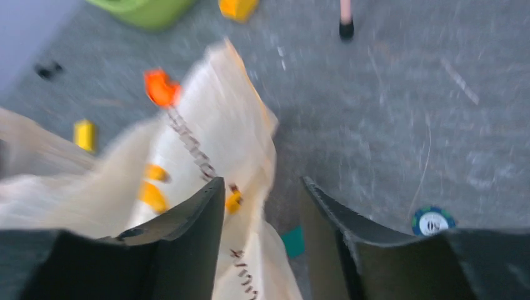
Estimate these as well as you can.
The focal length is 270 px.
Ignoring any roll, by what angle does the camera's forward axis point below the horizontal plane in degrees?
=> About 65 degrees
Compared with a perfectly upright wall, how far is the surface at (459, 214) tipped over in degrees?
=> About 90 degrees
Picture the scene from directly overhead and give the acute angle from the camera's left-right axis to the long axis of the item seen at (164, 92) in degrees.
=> About 44 degrees
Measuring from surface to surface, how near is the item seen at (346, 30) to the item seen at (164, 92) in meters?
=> About 0.245m
